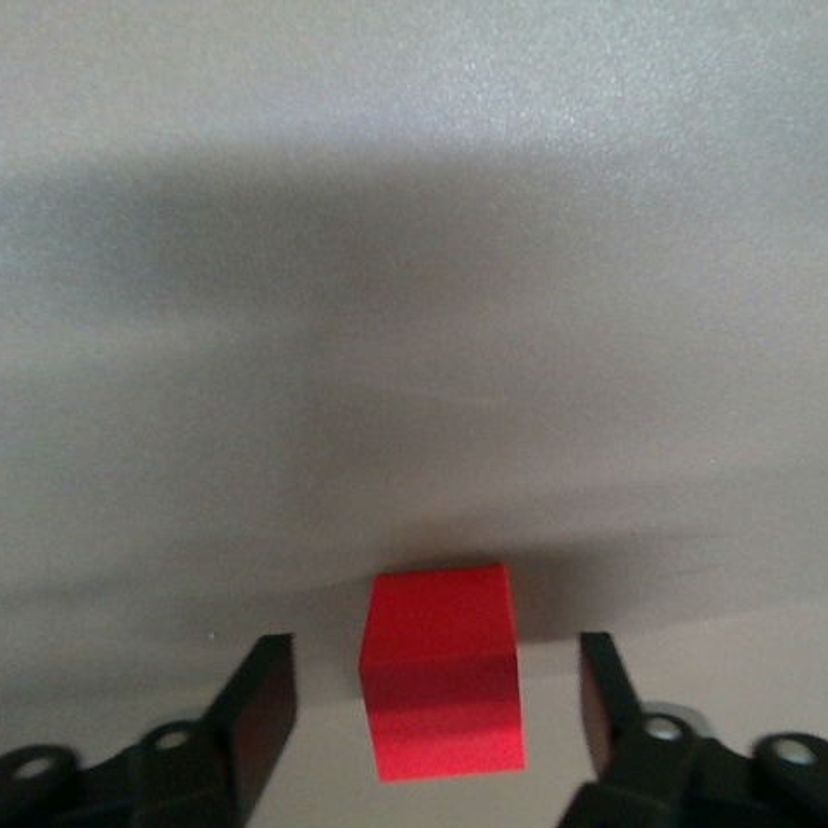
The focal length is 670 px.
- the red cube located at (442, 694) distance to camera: 148 mm
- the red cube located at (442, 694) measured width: 35 mm
